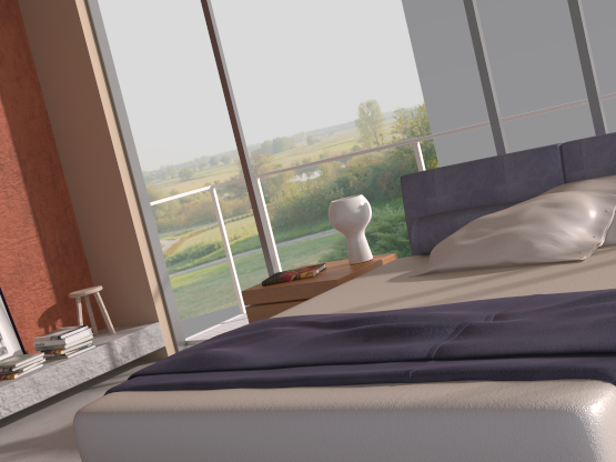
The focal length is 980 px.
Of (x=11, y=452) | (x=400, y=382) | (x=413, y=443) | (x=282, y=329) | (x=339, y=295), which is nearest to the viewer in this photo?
(x=413, y=443)

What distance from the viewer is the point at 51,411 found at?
598 centimetres

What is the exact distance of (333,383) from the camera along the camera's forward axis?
2.79 metres

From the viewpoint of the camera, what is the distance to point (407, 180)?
5012mm

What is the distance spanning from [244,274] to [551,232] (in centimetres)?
2035

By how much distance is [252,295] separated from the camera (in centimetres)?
511

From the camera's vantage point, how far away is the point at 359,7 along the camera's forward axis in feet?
80.6

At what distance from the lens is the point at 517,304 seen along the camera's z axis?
318 centimetres

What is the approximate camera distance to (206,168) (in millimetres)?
23795

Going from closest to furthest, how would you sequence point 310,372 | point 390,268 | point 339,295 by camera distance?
point 310,372 < point 339,295 < point 390,268

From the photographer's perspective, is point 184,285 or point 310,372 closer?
point 310,372

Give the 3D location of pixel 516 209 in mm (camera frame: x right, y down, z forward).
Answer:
(856, -87, 4166)

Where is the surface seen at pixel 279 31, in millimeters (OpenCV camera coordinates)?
(-716, -4833, 24104)

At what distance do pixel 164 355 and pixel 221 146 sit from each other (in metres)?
17.4

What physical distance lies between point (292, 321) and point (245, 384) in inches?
29.6

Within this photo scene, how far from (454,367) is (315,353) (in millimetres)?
627

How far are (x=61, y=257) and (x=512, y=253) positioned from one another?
12.7 ft

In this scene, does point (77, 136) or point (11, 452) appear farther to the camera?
point (77, 136)

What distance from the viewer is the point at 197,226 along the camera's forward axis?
2379cm

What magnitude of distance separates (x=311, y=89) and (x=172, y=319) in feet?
59.1

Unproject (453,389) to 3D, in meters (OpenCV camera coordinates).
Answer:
(0.36, 0.40, 2.50)

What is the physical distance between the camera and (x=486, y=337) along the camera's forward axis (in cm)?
282

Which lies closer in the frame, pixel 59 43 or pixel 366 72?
pixel 59 43
